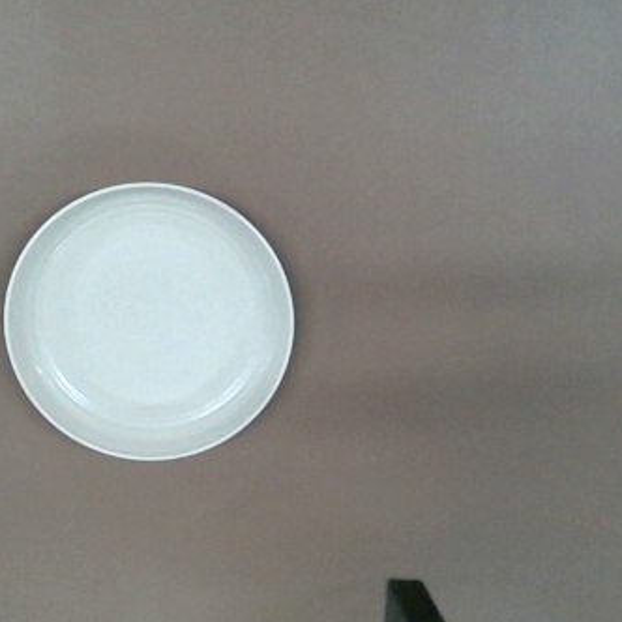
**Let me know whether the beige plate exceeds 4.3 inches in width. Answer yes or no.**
yes

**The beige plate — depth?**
Seen from the camera, the beige plate lies at a depth of 20.4 inches.

